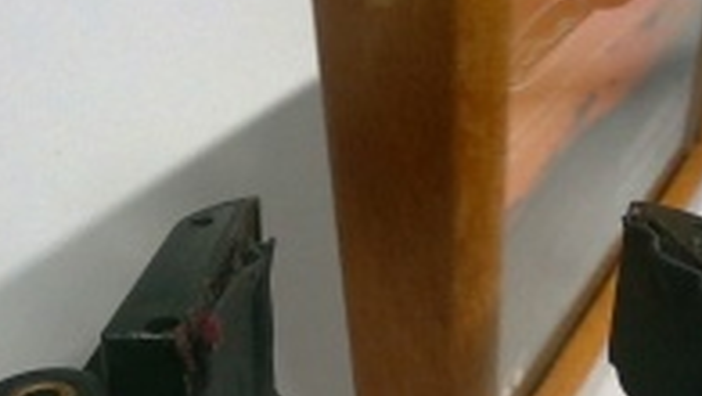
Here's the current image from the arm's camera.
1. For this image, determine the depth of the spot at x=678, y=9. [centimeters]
18.7cm.
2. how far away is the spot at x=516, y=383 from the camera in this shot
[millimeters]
146mm.
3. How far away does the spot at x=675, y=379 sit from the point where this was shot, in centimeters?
8.5cm.
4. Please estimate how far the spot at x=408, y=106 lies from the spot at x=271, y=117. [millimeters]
138mm.
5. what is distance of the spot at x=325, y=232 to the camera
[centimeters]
19.6cm.
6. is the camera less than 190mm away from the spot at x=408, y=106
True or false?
True.
